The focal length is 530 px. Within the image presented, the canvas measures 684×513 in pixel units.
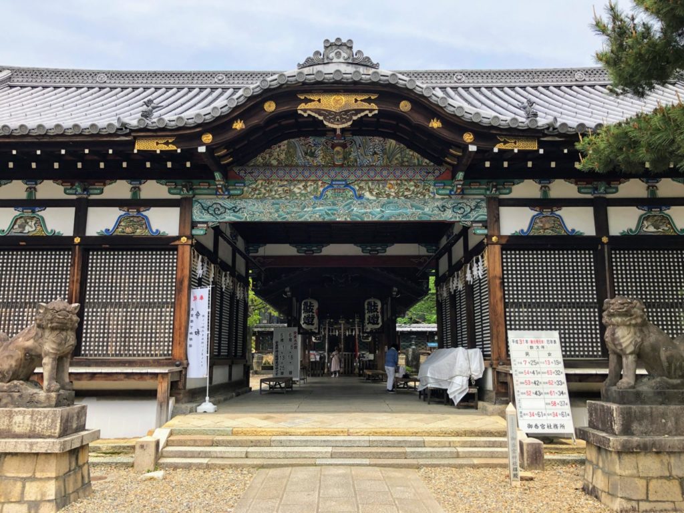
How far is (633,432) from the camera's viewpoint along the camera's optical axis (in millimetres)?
5207

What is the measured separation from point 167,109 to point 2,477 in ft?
30.2

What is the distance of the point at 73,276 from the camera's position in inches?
354

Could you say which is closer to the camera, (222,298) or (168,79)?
(222,298)

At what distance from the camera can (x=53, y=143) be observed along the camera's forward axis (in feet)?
27.4

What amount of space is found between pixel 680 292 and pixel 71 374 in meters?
9.96

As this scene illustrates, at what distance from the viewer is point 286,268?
17672 millimetres

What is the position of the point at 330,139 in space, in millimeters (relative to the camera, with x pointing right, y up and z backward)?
(-197, 2091, -9375)

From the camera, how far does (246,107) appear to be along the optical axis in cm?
820

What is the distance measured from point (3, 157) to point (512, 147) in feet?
27.5

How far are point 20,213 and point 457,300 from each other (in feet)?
30.6

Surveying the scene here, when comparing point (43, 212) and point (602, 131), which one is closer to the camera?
point (602, 131)

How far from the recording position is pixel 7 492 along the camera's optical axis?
5152 millimetres

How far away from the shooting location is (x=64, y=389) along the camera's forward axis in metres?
5.66

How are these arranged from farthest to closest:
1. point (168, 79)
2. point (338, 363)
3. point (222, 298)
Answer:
1. point (338, 363)
2. point (168, 79)
3. point (222, 298)

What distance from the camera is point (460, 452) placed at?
697 cm

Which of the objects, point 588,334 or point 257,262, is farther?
point 257,262

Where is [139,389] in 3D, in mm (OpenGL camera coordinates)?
(-3339, -2191, -8688)

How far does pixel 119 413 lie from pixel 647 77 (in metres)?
8.64

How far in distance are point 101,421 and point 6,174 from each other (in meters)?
4.68

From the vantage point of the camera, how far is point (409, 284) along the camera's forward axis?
690 inches

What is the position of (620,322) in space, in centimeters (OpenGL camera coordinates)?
(294, -70, -555)

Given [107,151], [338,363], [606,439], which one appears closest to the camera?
[606,439]
